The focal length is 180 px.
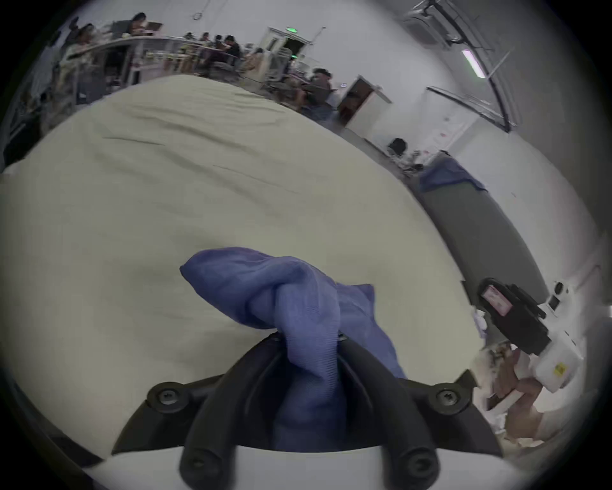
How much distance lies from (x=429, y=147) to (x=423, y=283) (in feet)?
28.60

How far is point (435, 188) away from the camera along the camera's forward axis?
1185 millimetres

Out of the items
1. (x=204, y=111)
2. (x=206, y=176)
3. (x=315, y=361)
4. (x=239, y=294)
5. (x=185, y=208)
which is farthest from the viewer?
(x=204, y=111)

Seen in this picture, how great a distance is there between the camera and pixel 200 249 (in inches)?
7.95

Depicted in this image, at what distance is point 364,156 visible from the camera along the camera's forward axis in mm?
1182

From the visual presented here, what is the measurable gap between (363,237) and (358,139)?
22.192 ft

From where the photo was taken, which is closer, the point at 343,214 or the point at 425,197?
the point at 343,214

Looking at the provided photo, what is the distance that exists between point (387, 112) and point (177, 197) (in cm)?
806.6

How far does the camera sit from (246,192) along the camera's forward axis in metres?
0.30

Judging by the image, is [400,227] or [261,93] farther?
[261,93]

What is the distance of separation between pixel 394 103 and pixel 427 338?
26.440 ft

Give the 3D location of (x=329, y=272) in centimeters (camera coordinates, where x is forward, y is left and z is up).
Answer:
(29.8, -3.8, -4.5)

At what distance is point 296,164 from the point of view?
0.48 m

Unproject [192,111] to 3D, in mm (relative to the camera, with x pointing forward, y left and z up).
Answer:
(375, 343, 402)

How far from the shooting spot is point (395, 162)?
19.835 ft

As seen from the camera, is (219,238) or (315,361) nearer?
(315,361)

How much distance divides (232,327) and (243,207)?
186 millimetres

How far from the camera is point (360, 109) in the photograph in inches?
213.60

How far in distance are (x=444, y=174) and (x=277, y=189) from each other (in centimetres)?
146.0

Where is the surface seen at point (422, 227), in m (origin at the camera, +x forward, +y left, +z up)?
(0.890, -0.654, 0.103)

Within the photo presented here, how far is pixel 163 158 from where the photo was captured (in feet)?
0.78

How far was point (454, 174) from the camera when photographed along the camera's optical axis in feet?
3.40

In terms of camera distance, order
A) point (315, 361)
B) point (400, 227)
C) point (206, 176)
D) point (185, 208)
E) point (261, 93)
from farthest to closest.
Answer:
point (261, 93), point (400, 227), point (206, 176), point (185, 208), point (315, 361)
